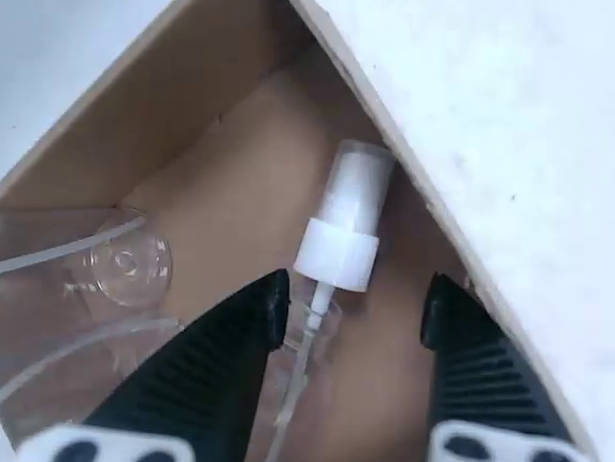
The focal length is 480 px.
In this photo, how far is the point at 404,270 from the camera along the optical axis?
0.535 feet

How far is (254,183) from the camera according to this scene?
18.2cm

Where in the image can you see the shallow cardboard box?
(159,120)

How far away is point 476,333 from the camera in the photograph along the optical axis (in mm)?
108

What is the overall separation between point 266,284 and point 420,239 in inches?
2.26

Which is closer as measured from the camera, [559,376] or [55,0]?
[559,376]

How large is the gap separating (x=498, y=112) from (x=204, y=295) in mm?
124

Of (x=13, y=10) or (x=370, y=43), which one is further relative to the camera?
(x=13, y=10)

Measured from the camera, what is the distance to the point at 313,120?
0.17m

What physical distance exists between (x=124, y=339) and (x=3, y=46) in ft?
0.50

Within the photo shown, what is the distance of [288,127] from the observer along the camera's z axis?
0.18 m

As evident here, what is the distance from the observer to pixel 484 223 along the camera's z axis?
0.15 m

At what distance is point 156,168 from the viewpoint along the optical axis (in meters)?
0.19

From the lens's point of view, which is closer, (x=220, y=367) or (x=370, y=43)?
(x=220, y=367)

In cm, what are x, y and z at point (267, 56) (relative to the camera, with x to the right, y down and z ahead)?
(-1.3, -5.8, 16.3)

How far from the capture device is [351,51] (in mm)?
162

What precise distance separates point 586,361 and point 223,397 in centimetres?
10.8

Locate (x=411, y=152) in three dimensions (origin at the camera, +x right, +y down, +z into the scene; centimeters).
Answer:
(3.3, -2.5, 15.6)
